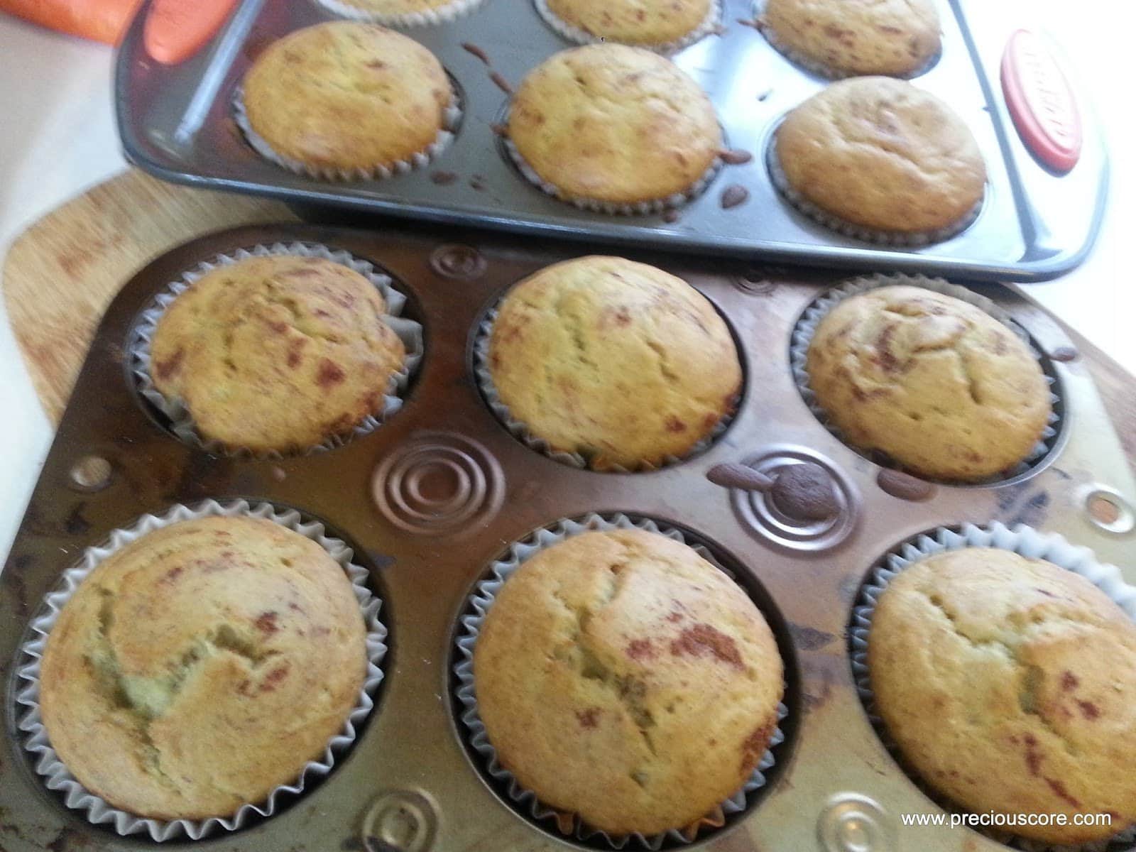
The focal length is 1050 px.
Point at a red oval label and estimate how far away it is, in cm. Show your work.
Location: (1041, 101)
Edge pixels: (1016, 32), (1067, 170)
Size in the image = sqrt((1067 - 1016)^2 + (170 - 32)^2) = 147 px
True size ≈ 4.1 cm
Depth = focal length * true size / size in the image = 1050 * 4.1 / 147 = 29.3 cm
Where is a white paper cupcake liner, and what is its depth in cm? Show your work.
Location: (248, 810)
Edge pixels: (37, 769), (363, 571)
Size in the image = sqrt((363 - 37)^2 + (769 - 571)^2) = 381 px
True size ≈ 7.1 cm
Depth = focal length * true size / size in the image = 1050 * 7.1 / 381 = 19.6 cm
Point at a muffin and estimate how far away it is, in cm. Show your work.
Location: (204, 667)
Edge pixels: (60, 755), (346, 579)
Size in the image = sqrt((346 - 60)^2 + (755 - 579)^2) = 336 px
True size ≈ 6.1 cm
Depth = focal length * true size / size in the image = 1050 * 6.1 / 336 = 19.1 cm
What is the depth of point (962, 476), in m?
0.232
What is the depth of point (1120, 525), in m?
0.224
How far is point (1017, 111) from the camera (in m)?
0.292
